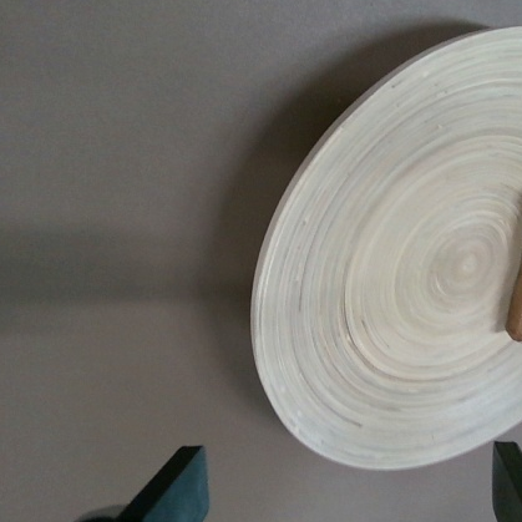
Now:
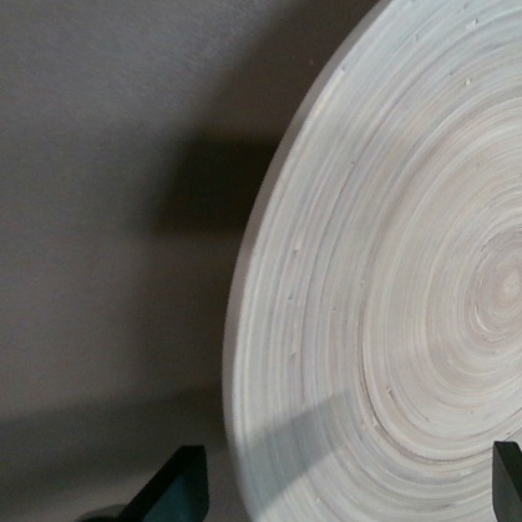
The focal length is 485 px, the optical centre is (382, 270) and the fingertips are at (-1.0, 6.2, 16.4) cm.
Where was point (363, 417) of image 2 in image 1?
[340, 332]
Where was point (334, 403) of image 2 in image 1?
[320, 317]
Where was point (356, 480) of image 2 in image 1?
[329, 371]
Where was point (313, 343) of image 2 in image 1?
[311, 277]
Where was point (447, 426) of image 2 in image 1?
[403, 355]
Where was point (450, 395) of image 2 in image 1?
[408, 334]
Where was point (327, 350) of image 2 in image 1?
[319, 283]
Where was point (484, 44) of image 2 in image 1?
[452, 104]
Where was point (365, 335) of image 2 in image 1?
[348, 279]
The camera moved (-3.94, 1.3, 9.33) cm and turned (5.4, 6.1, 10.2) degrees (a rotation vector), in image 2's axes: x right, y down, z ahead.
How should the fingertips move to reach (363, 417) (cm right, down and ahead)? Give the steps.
In image 1: (340, 332)
Lens distortion: small
Corrected for the turn = (340, 332) rotated by (-5.4, -6.1, -10.2) degrees = (303, 392)
Parallax in x = 303 - 363 = -60 px
Pixels from centre = 303 - 382 = -79 px
Depth = (focal length * move right - pixels from centre * move ahead) / parallax = (485 * (-3.94) - (-79) * 9.33) / (-60) = (-1910.9 - (-737.07)) / (-60) = -1173.83 / (-60) = 19.6 cm
Right of the camera = (x - centre x) * depth / focal length = (363 - 382) * 19.6 / 485 = -0.8 cm
Down from the camera = (y - centre y) * depth / focal length = (417 - 270) * 19.6 / 485 = 5.9 cm
From the fingertips = (right, down, depth) - fingertips = (-0.8, 5.9, 19.6) - (-1.0, 6.2, 16.4) = (0.2, -0.3, 3.2) cm
Is that point where the fingertips would close? no
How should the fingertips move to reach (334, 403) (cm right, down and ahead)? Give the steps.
In image 1: (320, 317)
Lens distortion: small
Corrected for the turn = (320, 317) rotated by (-5.4, -6.1, -10.2) degrees = (279, 380)
Parallax in x = 279 - 334 = -55 px
Pixels from centre = 279 - 382 = -103 px
Depth = (focal length * move right - pixels from centre * move ahead) / parallax = (485 * (-3.94) - (-103) * 9.33) / (-55) = (-1910.9 - (-960.99)) / (-55) = -949.91 / (-55) = 17.3 cm
Right of the camera = (x - centre x) * depth / focal length = (334 - 382) * 17.3 / 485 = -1.7 cm
Down from the camera = (y - centre y) * depth / focal length = (403 - 270) * 17.3 / 485 = 4.7 cm
From the fingertips = (right, down, depth) - fingertips = (-1.7, 4.7, 17.3) - (-1.0, 6.2, 16.4) = (-0.7, -1.5, 0.9) cm
Is that point where the fingertips would close? maybe
